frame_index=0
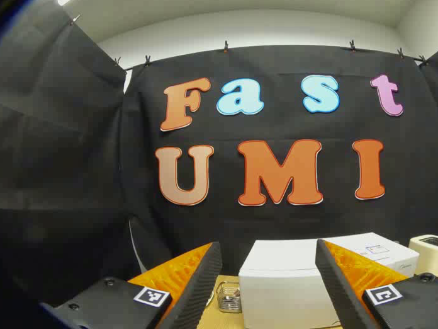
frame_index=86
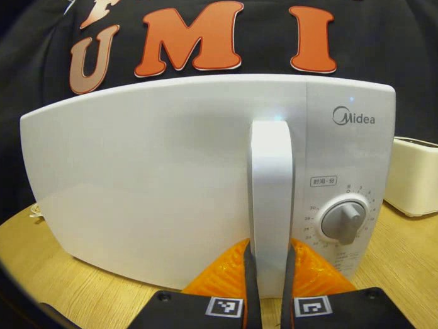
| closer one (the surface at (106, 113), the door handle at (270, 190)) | The door handle at (270, 190) |
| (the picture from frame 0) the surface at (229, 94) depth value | 95.7 centimeters |
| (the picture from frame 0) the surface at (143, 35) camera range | 163.5 centimeters |
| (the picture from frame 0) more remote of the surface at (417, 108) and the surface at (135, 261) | The surface at (135, 261) |
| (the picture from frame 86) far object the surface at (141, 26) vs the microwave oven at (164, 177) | The surface at (141, 26) |
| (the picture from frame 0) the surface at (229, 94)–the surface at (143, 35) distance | 160.7 centimeters |
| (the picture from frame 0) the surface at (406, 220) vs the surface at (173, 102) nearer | The surface at (406, 220) |
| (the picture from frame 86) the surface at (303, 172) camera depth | 12.1 centimeters |
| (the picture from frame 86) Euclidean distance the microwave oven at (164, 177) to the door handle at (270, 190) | 7.7 centimeters |
